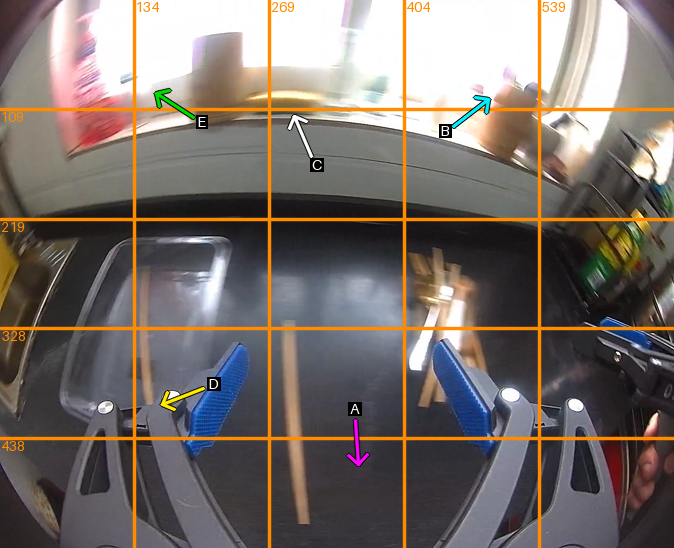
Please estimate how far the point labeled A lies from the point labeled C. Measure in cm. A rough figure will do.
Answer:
45
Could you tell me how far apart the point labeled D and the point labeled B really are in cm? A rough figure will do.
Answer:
54
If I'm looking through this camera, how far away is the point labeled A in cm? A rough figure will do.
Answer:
22
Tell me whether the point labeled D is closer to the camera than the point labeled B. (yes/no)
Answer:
yes
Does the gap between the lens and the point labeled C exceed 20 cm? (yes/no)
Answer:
yes
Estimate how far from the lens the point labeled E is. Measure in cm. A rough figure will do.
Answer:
30
